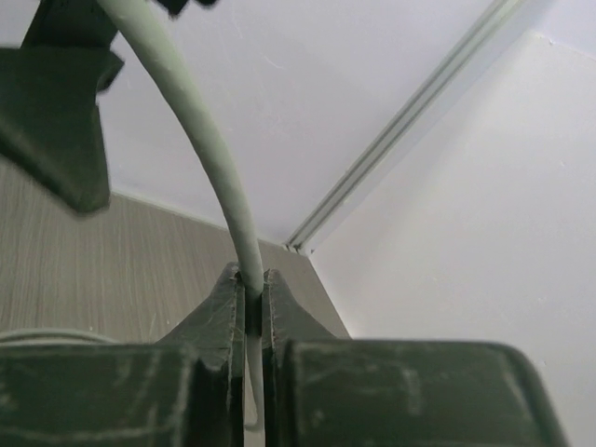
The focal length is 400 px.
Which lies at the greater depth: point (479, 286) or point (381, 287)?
Point (381, 287).
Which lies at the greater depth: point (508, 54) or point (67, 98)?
Point (508, 54).
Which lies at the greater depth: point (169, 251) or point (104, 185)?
Point (169, 251).
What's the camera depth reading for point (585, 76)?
~644 mm.
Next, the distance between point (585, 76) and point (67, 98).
~738 mm.
